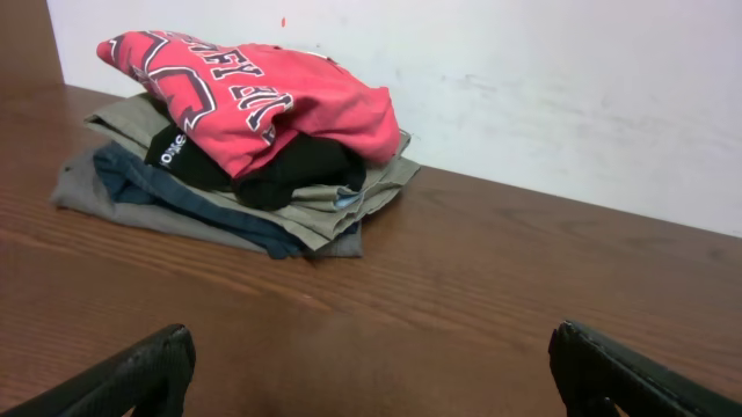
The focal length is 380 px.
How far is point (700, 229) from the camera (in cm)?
62.4
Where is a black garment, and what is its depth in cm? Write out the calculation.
Pixel: (315, 161)
Opposite edges: (234, 183), (358, 155)
Apparent span = √((358 − 234)² + (183 − 155)²) = 127 px
Actual span ≈ 12.5 cm
Depth = focal length × actual span / apparent span = 380 × 12.5 / 127 = 37.4 cm
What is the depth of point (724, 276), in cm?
50.6
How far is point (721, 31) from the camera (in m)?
0.49
